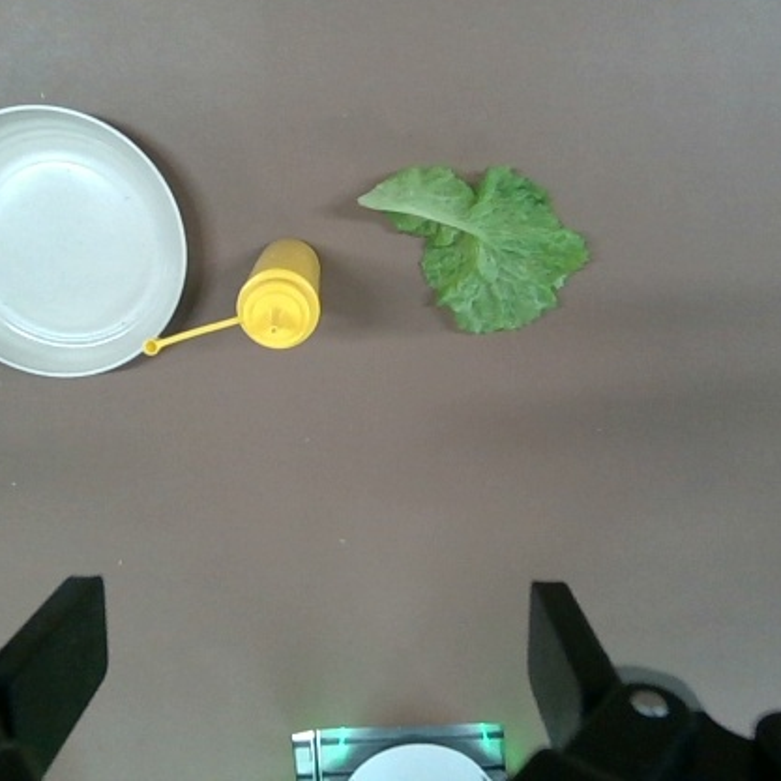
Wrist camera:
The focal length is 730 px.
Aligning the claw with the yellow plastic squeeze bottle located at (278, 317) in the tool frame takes 4 cm left and 4 cm up.
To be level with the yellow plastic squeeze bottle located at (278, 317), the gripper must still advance 25 cm.
